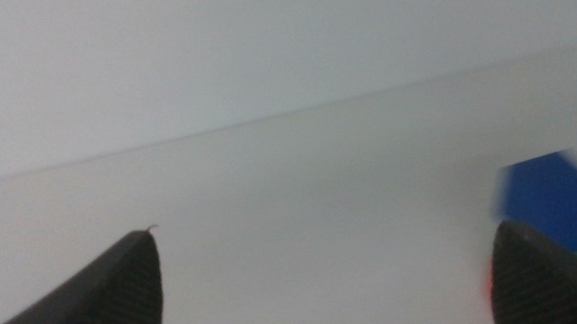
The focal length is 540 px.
How far off is the blue cube at <553, 198> from whoever took this picture? About 37.5 cm.
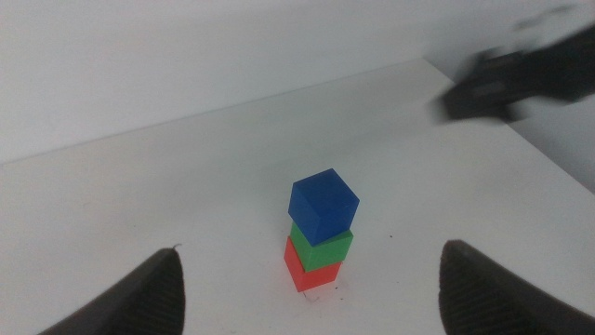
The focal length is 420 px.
How far off is the green cube at <325, 254> from whoever took this picture? About 46.3 cm.
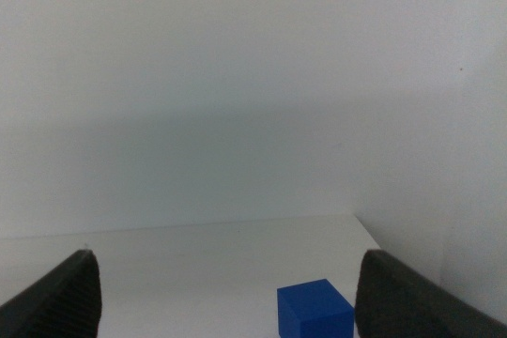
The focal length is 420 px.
How far off is the blue cube at <315, 313> from whoever took this picture? About 33.7 cm.
